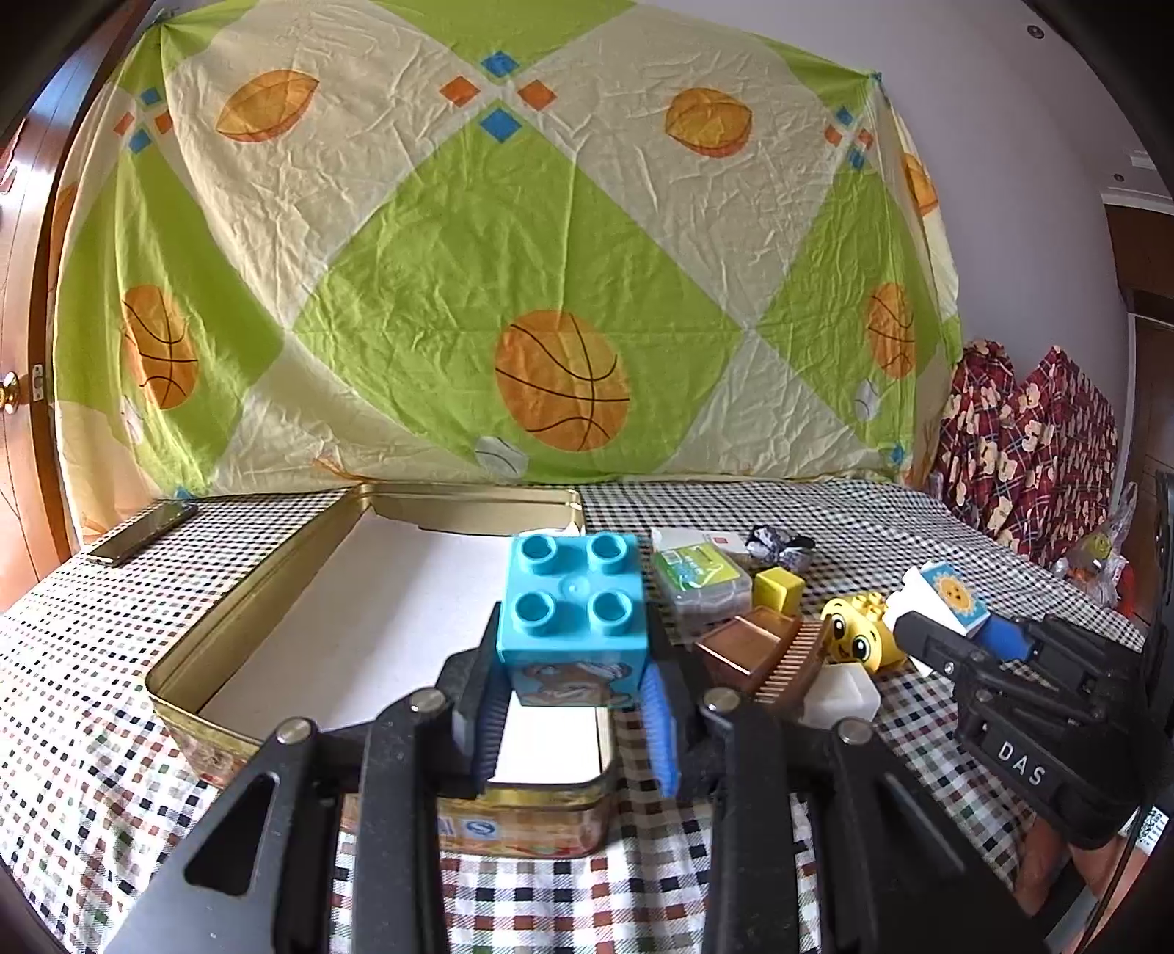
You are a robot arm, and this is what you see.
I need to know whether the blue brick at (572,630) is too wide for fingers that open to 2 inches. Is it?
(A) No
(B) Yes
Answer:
A
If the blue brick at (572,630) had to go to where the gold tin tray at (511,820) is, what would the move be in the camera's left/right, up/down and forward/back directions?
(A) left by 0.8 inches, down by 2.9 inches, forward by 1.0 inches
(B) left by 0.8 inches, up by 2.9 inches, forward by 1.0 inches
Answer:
A
